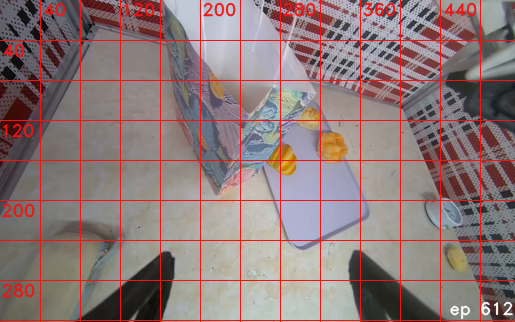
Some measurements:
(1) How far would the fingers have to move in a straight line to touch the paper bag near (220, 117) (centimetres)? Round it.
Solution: 17 cm from the fingertips.
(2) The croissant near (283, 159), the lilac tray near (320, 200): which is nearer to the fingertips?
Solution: Looks like the croissant.
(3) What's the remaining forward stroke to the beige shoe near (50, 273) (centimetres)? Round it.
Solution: 10 cm along the approach axis.
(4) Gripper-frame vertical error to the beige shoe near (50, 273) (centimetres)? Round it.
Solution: The beige shoe near (50, 273) is 15 cm down.
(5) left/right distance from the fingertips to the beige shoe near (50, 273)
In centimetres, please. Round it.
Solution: 28 cm left, approximately.
